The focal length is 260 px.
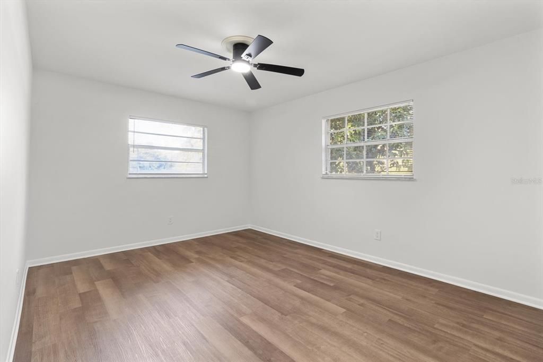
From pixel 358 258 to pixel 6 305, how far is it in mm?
3524

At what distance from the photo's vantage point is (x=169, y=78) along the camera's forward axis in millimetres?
3654

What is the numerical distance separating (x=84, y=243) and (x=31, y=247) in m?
0.56

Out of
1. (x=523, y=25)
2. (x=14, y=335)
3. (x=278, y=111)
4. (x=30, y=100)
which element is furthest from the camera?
(x=278, y=111)

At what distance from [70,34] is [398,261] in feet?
14.4

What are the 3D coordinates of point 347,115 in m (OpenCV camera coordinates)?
(1.14, -0.98, 3.90)

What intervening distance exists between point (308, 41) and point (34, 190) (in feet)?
12.5

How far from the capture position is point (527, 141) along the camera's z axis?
7.92 ft

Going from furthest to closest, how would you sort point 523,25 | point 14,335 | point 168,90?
point 168,90, point 523,25, point 14,335

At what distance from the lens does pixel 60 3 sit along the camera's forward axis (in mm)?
2059

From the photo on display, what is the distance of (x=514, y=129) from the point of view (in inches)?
97.8

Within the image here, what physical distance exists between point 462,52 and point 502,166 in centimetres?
127

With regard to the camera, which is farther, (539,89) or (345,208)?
(345,208)

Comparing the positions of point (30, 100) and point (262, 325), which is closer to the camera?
point (262, 325)

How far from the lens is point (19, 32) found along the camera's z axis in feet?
5.97

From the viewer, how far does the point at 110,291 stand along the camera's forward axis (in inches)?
102

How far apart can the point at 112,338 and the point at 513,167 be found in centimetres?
373

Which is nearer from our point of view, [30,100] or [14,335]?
[14,335]

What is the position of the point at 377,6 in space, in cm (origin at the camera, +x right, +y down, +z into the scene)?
(84, -139, 207)

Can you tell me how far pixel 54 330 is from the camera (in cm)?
195

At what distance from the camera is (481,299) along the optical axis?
2.47 metres

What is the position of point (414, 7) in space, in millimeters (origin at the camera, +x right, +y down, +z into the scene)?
(1152, -1391, 2084)

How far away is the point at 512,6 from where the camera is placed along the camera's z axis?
206 cm
